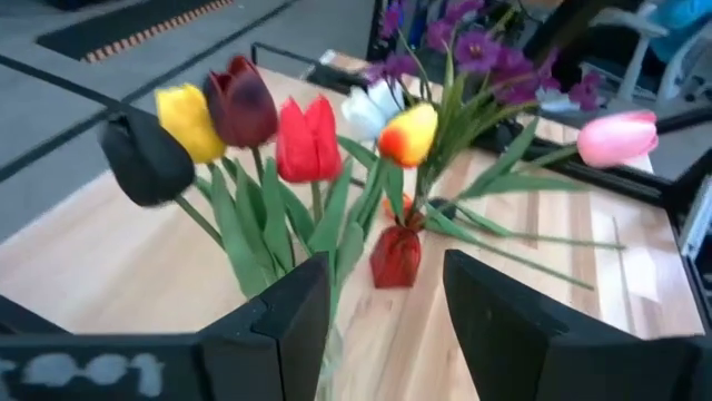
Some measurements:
<question>Give the 3D distance separating the point at (260,314) and the point at (260,104). In centimeters, please. Digits only.</question>
<answer>14.0</answer>
<question>Is the point at (201,128) at less than 8.2 centimeters from the camera? (yes/no)</question>
<answer>No.</answer>
<question>In this picture, how far from the camera is the point at (249,45) in centimeters? Digits only.</question>
<answer>262.1</answer>
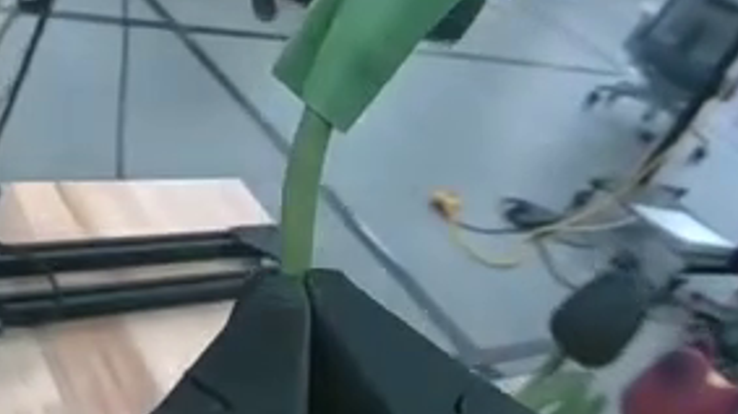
<question>Give the 3D distance separating the point at (449,100) and the point at (186,347). In centimeters, please. Digits only.</question>
<answer>339.3</answer>
<question>Is the point at (708,165) at less than 610 centimeters from the camera? (yes/no)</question>
<answer>Yes.</answer>
<question>In this picture, how far from the camera is the point at (734,259) in centimeters? Digits only.</question>
<answer>348.4</answer>
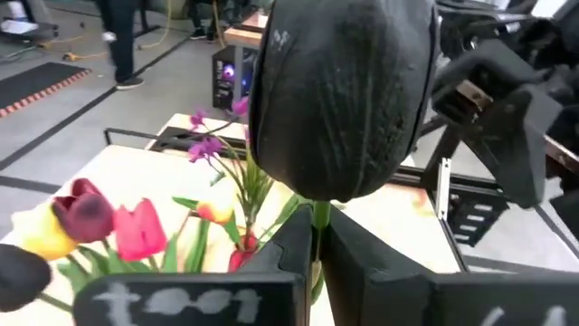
<question>Give the 3D distance separating the point at (373,92) and the point at (519,254). In centimeters, please. Digits only.</question>
<answer>231.9</answer>
<question>Is the point at (373,92) at less than 4 centimeters from the camera? (yes/no)</question>
<answer>No.</answer>
<question>In this picture, how far from the camera is the point at (165,244) in centimeters? Digits only.</question>
<answer>22.4</answer>
